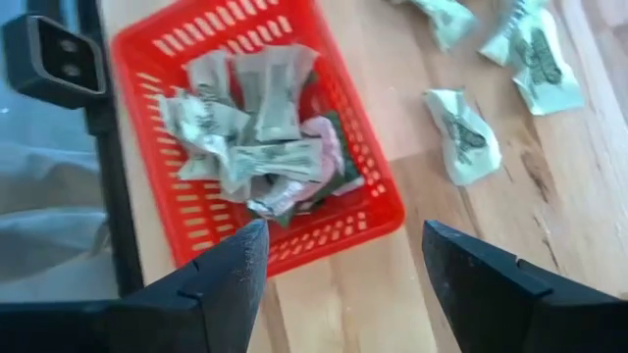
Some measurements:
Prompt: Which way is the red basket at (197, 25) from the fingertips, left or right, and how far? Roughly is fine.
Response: 81 mm left

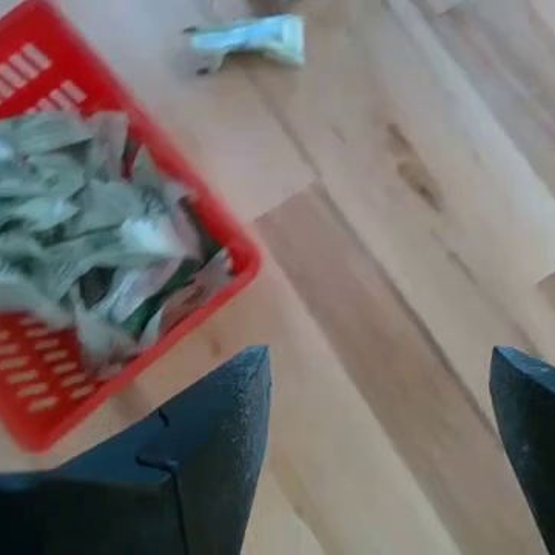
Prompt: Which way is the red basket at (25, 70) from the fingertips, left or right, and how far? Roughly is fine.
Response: 152 mm left

